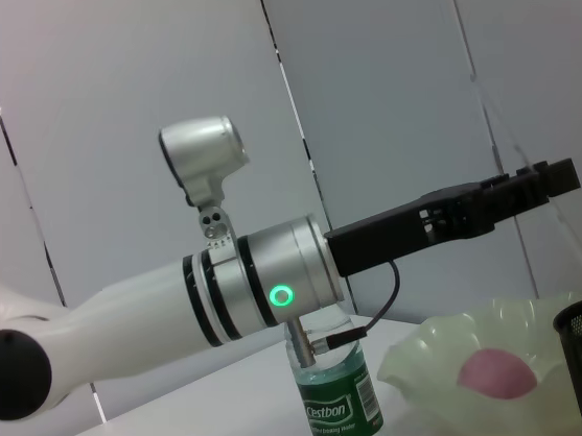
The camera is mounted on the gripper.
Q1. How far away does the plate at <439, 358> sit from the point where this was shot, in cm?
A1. 60.7

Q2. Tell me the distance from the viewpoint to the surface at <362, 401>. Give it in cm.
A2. 49.7

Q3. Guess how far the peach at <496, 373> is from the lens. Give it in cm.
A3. 50.6

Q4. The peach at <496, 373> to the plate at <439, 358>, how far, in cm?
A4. 10.4

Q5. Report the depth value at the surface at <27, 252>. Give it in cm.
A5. 81.7

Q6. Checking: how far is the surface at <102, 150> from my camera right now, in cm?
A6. 85.7

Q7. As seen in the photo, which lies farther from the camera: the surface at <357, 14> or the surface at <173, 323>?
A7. surface at <357, 14>

